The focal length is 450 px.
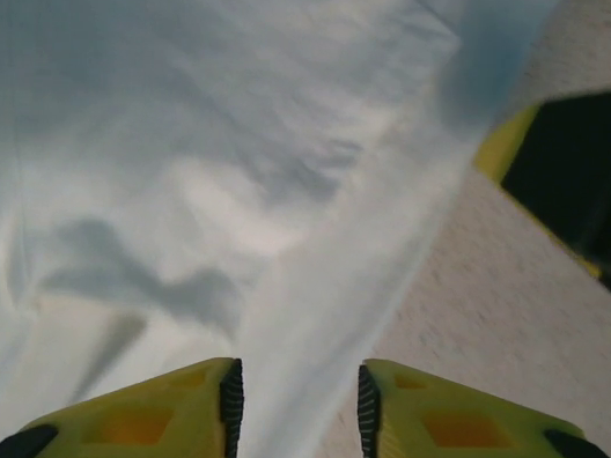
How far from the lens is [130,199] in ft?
0.543

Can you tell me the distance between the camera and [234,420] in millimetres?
85

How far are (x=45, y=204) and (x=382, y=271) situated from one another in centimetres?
15.6

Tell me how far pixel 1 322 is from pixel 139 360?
50mm

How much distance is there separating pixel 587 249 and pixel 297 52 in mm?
132

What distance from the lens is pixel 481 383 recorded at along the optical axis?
0.289m

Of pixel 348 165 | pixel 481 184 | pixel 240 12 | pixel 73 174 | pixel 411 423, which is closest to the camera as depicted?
pixel 411 423

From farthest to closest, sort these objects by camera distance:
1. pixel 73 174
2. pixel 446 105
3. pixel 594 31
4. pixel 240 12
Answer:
pixel 594 31
pixel 446 105
pixel 240 12
pixel 73 174

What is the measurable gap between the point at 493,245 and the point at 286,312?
143mm

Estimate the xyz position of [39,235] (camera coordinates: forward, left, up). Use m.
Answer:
(0.152, 0.092, -0.002)

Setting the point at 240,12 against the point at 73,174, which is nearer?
the point at 73,174

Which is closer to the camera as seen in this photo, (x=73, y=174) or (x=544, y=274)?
(x=73, y=174)

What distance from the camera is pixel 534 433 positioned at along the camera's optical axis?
63 mm

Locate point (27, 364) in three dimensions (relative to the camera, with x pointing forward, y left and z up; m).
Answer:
(0.156, 0.098, -0.048)

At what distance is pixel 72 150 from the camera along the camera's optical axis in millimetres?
153

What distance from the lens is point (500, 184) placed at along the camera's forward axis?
0.550 ft

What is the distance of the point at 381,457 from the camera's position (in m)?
0.073

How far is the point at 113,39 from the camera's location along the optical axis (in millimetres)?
154

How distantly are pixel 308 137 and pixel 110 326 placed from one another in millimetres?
112

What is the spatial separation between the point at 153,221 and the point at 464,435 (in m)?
0.134

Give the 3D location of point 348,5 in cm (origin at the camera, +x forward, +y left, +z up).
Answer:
(20.0, -2.0, 10.1)

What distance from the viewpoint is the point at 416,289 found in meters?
0.247

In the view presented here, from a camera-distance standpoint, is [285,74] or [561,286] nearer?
[285,74]
